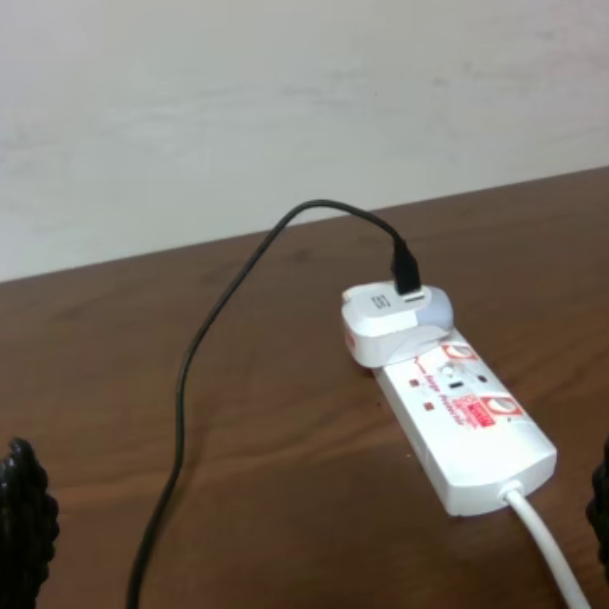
**Question:** How wide does the white plug block @ (484, 450) measure? Tell me briefly.
**Answer:** My estimate is 63 millimeters.

**Question:** how far away is the white plug block @ (484, 450) from the camera in this shot
Tell me briefly.
**Answer:** About 281 millimeters from the camera.

